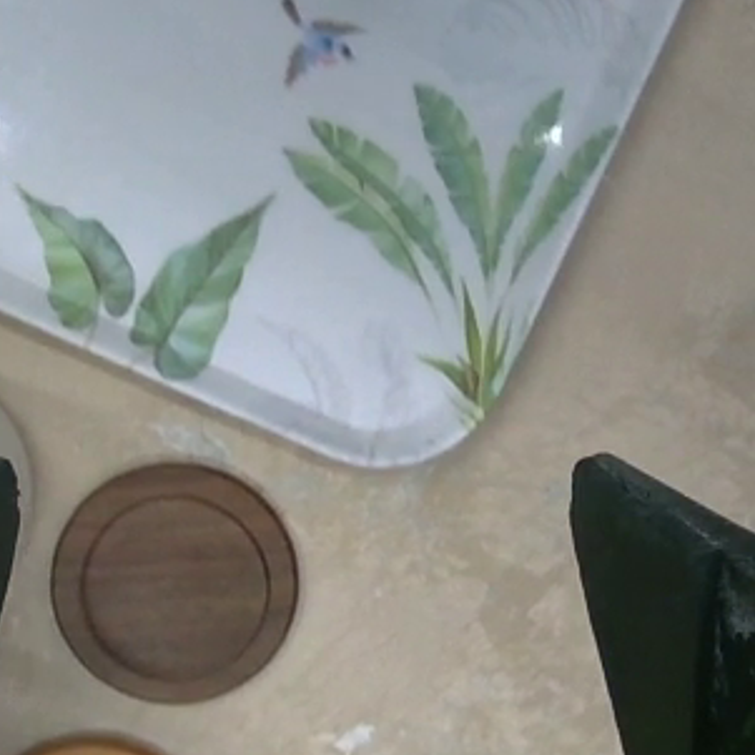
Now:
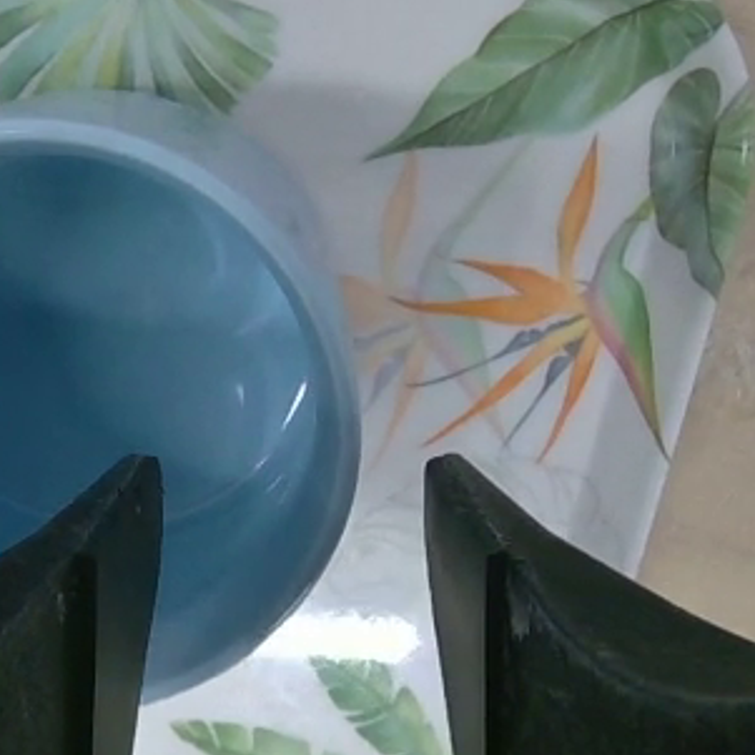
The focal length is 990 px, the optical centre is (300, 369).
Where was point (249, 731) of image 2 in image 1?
[360, 141]
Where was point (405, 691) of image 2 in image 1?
[475, 142]
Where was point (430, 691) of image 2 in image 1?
[491, 148]
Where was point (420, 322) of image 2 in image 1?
out of view
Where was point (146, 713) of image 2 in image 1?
[293, 105]
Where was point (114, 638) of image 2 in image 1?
on the gripper
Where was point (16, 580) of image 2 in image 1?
on the gripper
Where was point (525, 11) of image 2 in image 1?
out of view
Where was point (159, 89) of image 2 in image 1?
out of view
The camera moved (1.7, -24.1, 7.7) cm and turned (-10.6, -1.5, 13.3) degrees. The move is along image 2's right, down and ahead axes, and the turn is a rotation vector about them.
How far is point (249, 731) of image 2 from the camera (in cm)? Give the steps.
Same point in image 1: (360, 141)
Lens distortion: small
Corrected for the turn = (360, 141) rotated by (10.6, 1.5, -13.3) degrees = (311, -73)
Shift in y = -73 - 731 = -804 px
Pixels from centre = -73 - 369 = -442 px
Depth = (focal length * move down - pixels from centre * move ahead) / shift = (990 * (-24.1) - (-442) * 7.7) / (-804) = (-23859 - (-3403.4)) / (-804) = -20455.6 / (-804) = 25.4 cm
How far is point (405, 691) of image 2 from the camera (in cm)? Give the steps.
Same point in image 1: (475, 142)
Lens distortion: small
Corrected for the turn = (475, 142) rotated by (10.6, 1.5, -13.3) degrees = (431, -103)
Shift in y = -103 - 691 = -794 px
Pixels from centre = -103 - 369 = -472 px
Depth = (focal length * move down - pixels from centre * move ahead) / shift = (990 * (-24.1) - (-472) * 7.7) / (-794) = (-23859 - (-3634.4)) / (-794) = -20224.6 / (-794) = 25.5 cm
